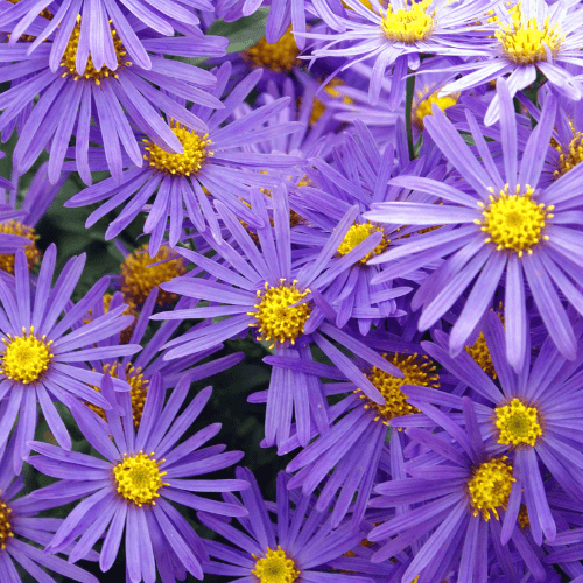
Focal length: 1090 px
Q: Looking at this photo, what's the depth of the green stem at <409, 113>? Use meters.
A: 0.21 m
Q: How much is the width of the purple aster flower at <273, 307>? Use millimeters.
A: 42 mm
